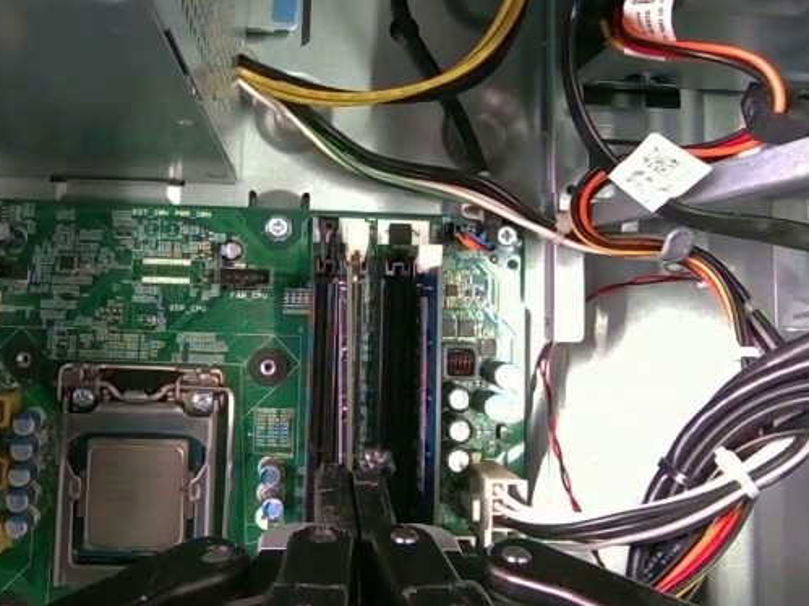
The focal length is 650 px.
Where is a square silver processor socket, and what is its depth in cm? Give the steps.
Pixel: (138, 478)
Edges: (136, 551), (138, 440)
Size in the image = sqrt((138 - 136)^2 + (551 - 440)^2) = 111 px
Real size: about 3.2 cm
Depth = focal length * real size / size in the image = 650 * 3.2 / 111 = 18.7 cm
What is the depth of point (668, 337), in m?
0.220
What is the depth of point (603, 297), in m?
0.221
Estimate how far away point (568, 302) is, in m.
0.210
